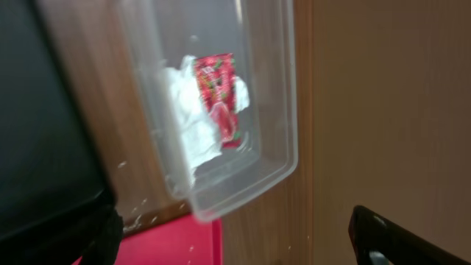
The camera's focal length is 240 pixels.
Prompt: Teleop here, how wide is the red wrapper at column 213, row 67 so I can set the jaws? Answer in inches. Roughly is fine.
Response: roughly 2 inches

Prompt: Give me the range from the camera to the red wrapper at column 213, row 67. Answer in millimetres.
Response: roughly 323 millimetres

